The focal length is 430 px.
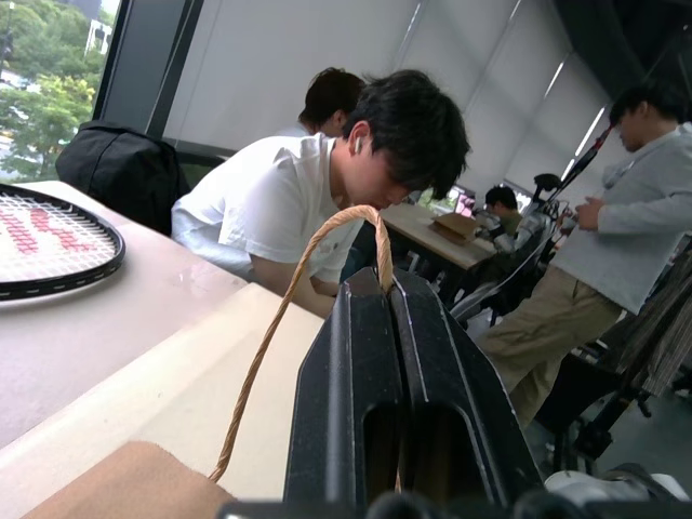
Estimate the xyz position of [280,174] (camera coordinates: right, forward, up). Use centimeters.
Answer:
(-11.8, 78.9, 16.1)

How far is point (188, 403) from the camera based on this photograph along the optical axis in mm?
404

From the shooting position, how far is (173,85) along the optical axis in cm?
120.7

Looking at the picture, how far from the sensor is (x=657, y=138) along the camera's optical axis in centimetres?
135.7

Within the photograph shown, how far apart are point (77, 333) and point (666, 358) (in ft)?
6.540

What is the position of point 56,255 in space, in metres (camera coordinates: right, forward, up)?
(-0.342, 0.504, 0.008)

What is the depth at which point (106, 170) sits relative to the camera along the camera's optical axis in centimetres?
83.7

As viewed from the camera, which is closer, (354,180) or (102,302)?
(102,302)

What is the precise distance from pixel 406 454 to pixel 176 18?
134.5 cm

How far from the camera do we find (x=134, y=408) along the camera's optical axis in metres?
0.372

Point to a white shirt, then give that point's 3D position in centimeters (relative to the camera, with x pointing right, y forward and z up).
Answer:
[281,199], at (-11.7, 79.5, 11.6)

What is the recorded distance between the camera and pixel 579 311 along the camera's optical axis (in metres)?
1.448

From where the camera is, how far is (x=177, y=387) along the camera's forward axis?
417mm

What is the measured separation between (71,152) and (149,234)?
321 millimetres

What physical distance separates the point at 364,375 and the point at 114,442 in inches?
13.84

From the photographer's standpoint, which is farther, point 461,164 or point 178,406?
point 461,164

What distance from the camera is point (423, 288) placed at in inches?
3.23

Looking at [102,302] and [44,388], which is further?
[102,302]
